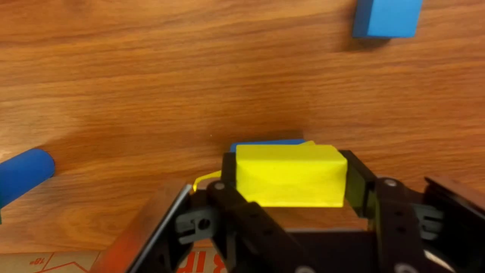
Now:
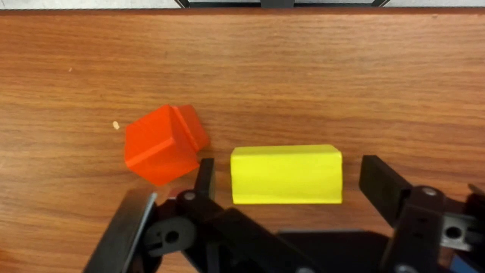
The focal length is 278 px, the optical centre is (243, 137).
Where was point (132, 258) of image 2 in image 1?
on the gripper
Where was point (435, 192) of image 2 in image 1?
on the gripper
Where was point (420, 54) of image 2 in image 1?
out of view
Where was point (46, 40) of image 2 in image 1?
out of view
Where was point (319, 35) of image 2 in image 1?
out of view
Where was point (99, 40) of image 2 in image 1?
out of view
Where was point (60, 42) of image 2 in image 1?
out of view
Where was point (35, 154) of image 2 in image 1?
out of view
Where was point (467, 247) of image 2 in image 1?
on the gripper
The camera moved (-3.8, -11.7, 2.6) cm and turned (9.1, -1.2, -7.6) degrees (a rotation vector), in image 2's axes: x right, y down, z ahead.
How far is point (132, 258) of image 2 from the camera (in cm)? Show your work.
Match in image 1: it moves with the camera, so can't triangulate
Depth by eye ≈ 8.2 cm
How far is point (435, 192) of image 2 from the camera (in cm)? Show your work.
Match in image 1: it moves with the camera, so can't triangulate
Depth by eye ≈ 11.6 cm
